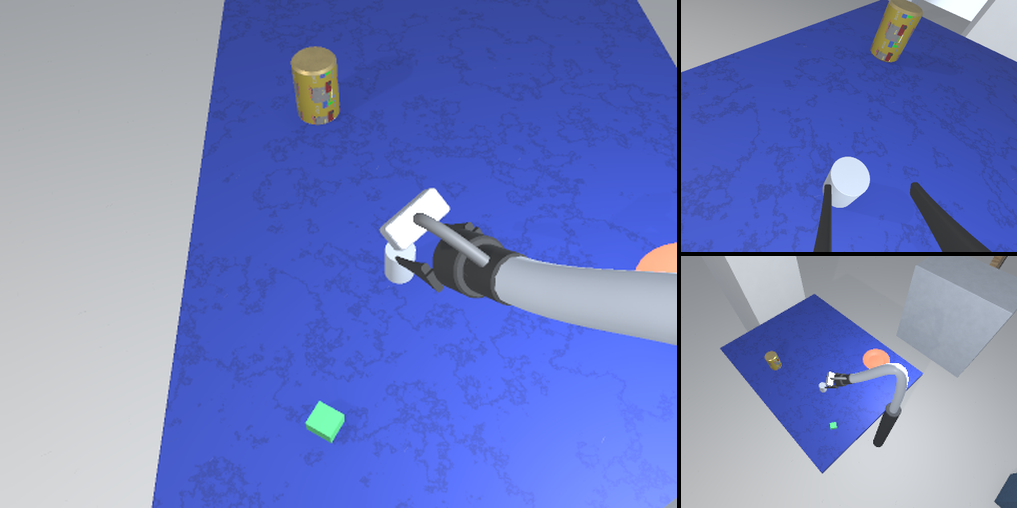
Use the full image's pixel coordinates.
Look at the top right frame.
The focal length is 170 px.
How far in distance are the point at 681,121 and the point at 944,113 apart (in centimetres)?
44.3

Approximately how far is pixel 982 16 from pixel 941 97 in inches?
22.94

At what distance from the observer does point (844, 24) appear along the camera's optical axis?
49.8 cm

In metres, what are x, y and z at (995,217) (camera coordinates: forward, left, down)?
(0.259, -0.197, 0.125)

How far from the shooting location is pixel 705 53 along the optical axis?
4.107ft

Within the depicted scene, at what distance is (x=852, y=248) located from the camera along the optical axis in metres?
0.185

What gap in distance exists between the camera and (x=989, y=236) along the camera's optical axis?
0.788 ft

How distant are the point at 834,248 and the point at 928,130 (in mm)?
246

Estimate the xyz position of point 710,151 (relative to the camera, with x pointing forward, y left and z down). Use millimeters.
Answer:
(197, 171, 31)

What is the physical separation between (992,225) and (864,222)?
0.178 meters

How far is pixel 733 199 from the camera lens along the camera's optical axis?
0.580ft

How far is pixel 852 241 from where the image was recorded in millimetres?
189

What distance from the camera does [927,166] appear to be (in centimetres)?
27.8

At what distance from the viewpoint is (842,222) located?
197 mm

